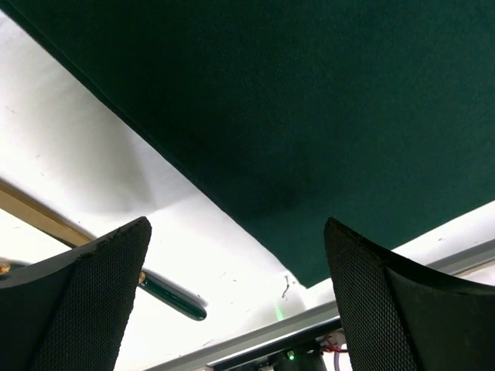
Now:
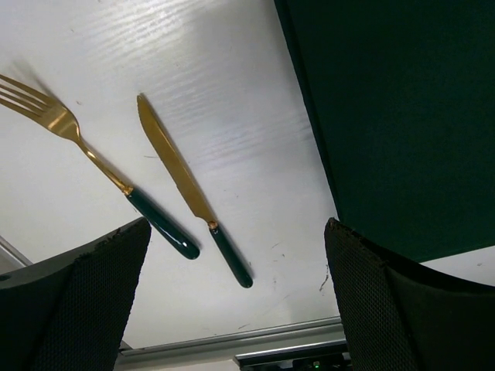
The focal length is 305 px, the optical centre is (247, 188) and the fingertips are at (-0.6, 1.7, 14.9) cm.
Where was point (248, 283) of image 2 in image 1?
[201, 315]
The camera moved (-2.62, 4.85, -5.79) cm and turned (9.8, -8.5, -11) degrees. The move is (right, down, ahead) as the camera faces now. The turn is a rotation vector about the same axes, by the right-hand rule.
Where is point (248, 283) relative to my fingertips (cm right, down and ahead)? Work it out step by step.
Same point in image 1: (201, 315)
Lens distortion: small
Corrected for the turn = (201, 315) rotated by (-9.8, 8.5, 11) degrees = (214, 370)
Parallax in y = 370 - 283 = 87 px
Pixels from centre = 370 - 188 = 182 px
Depth = (focal length × move down - pixels from centre × move ahead) / parallax = (305 × 4.85 - 182 × (-5.79)) / 87 = (1479.25 - (-1053.78)) / 87 = 2533.03 / 87 = 29.1 cm
Right of the camera = (x - centre x) × depth / focal length = (248 - 247) × 29.1 / 305 = 0.1 cm
Down from the camera = (y - centre y) × depth / focal length = (283 - 188) × 29.1 / 305 = 9.1 cm
Offset = (right, down, depth) - fingertips = (0.1, 9.1, 29.1) - (-0.6, 1.7, 14.9) = (0.7, 7.4, 14.2) cm
Would closing now pinch that exact spot? no
